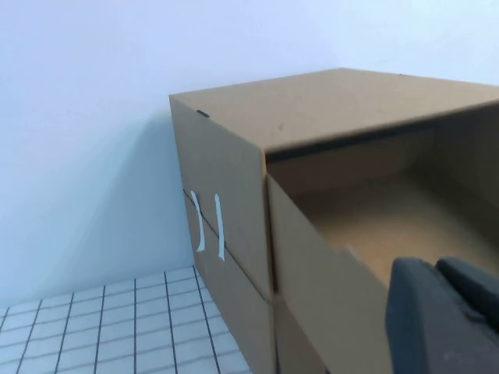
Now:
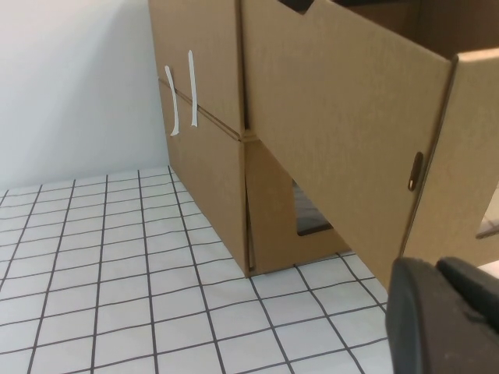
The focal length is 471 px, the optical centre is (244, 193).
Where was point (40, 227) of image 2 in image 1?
[75, 351]
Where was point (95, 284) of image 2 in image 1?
out of view
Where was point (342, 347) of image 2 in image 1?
out of view
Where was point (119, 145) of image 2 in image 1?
[147, 251]
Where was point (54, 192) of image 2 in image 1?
[86, 304]
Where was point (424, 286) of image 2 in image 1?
on the gripper
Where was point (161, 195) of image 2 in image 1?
[189, 306]
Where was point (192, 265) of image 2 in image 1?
out of view
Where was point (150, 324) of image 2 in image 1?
out of view
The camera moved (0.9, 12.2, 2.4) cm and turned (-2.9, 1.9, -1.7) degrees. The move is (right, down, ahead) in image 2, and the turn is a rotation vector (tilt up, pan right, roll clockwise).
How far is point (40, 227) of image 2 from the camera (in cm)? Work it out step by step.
Match in image 1: (75, 351)
Lens distortion: small
Without the rotation = (75, 351) rotated by (2.9, -1.9, 1.7) degrees = (56, 321)
Shift in y = 321 - 227 = 94 px
Pixels from centre = 321 - 193 = 128 px
Depth = (focal length × move down - pixels from centre × move ahead) / shift = (471 × 12.2 - 128 × 2.4) / 94 = (5746.2 - 307.2) / 94 = 5439 / 94 = 57.9 cm
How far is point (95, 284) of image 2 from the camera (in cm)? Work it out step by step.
Match in image 1: out of view, so can't triangulate
Depth by eye ≈ 46.6 cm
